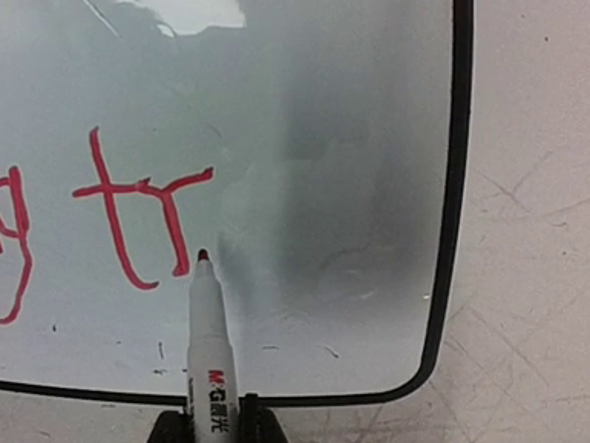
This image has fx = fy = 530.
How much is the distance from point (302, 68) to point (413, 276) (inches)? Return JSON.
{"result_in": 3.1}
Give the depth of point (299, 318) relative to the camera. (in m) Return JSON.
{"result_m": 0.181}
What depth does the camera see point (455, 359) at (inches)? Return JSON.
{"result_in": 9.2}
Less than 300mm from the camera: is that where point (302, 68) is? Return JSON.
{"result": true}
